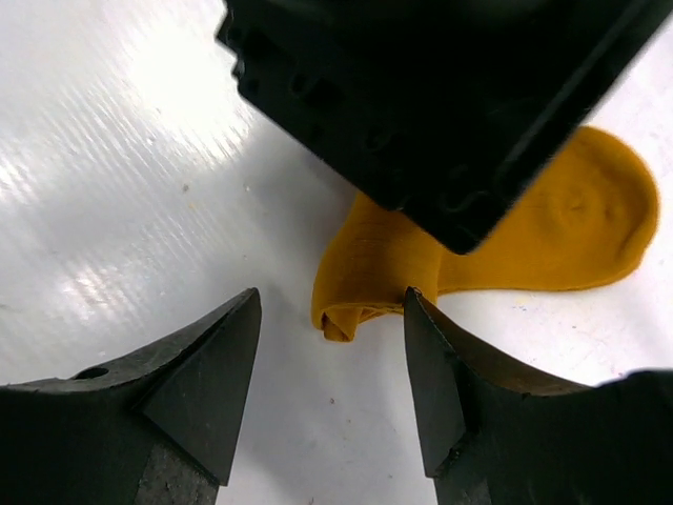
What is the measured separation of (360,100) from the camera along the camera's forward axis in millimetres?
84

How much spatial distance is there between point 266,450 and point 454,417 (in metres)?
0.118

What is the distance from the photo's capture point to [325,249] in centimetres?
17.8

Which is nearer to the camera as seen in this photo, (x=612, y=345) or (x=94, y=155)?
(x=94, y=155)

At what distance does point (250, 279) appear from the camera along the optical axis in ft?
0.558

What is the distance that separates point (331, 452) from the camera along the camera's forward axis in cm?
17.7

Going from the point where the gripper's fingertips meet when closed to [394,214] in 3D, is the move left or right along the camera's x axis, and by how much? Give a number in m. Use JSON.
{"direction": "right", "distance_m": 0.025}

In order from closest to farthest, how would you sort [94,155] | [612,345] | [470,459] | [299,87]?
1. [470,459]
2. [299,87]
3. [94,155]
4. [612,345]

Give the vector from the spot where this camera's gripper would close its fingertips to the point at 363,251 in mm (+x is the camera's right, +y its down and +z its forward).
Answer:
(12, -18, 9)

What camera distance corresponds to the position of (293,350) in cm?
17.4

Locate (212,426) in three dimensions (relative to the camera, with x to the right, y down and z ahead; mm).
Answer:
(-32, 43, 100)

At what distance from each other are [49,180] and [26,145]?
0.048ft

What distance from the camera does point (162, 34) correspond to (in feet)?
0.538

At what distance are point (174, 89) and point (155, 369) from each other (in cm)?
12.7

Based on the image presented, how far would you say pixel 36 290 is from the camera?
0.150 meters

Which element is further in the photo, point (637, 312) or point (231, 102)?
point (637, 312)

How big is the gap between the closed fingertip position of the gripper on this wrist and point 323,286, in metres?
0.013

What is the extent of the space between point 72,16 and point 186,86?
0.047 metres

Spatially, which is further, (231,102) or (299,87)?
(231,102)

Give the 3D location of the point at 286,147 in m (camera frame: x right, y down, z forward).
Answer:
(-0.025, -0.043, 0.175)

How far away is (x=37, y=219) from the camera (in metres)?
0.151

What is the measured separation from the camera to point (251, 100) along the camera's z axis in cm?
9.8

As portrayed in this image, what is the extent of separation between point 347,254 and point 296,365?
0.054m

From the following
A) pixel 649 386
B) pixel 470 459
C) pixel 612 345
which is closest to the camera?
pixel 649 386

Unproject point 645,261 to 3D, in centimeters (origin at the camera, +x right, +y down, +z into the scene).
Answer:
(16.4, 0.6, 22.4)

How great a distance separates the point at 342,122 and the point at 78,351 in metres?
0.135

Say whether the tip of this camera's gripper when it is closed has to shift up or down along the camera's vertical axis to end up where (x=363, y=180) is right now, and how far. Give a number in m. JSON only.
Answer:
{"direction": "up", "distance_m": 0.034}
